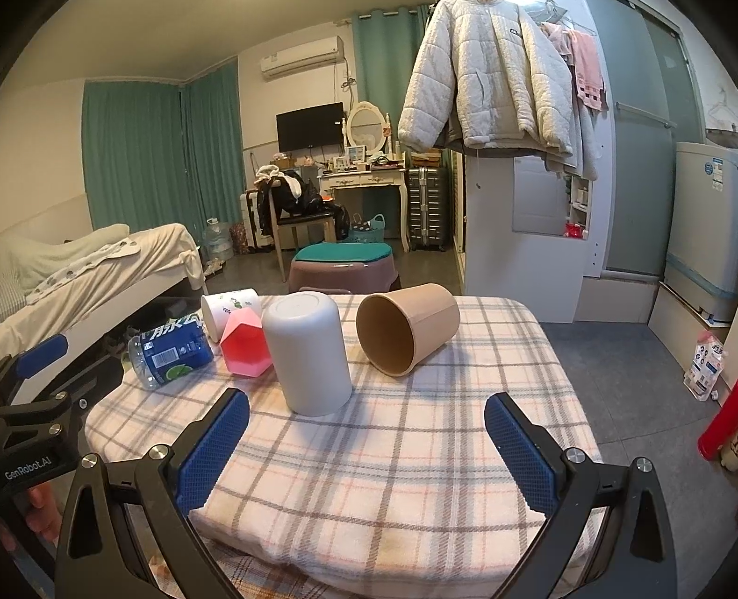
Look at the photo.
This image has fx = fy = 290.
<question>What's the 3D distance pixel (377, 431) to pixel (225, 208)?
(a) 370.6 cm
(b) 521.0 cm</question>
<answer>(a) 370.6 cm</answer>
<question>is the camera less than 300 cm away from pixel (353, 150)
(a) Yes
(b) No</question>
<answer>(a) Yes</answer>
<question>Can you tell how far pixel (332, 387) is from the camera?
(a) 15.8 cm
(b) 25.1 cm
(c) 6.3 cm
(d) 10.0 cm</question>
<answer>(b) 25.1 cm</answer>
<question>So how far away from us is pixel (377, 431) in this picture?
(a) 10.6 cm
(b) 23.4 cm</question>
<answer>(b) 23.4 cm</answer>
<question>Compute the depth of pixel (495, 79) in camera coordinates.
(a) 159.4 cm
(b) 73.3 cm
(c) 753.1 cm
(d) 346.5 cm</question>
<answer>(b) 73.3 cm</answer>
